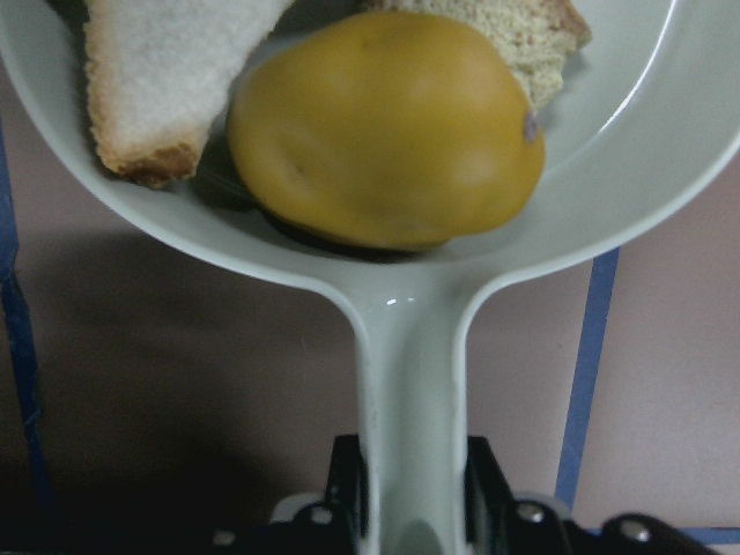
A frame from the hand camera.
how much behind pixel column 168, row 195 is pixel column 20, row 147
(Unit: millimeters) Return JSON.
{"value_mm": 52}

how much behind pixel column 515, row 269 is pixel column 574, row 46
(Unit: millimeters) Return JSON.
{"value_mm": 22}

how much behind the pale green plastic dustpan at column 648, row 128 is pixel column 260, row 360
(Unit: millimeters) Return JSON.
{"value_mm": 63}

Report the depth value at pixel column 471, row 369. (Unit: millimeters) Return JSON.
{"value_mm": 232}

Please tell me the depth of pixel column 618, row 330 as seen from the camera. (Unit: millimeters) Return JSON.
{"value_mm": 229}

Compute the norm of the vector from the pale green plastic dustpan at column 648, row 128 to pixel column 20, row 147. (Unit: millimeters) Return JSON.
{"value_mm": 218}

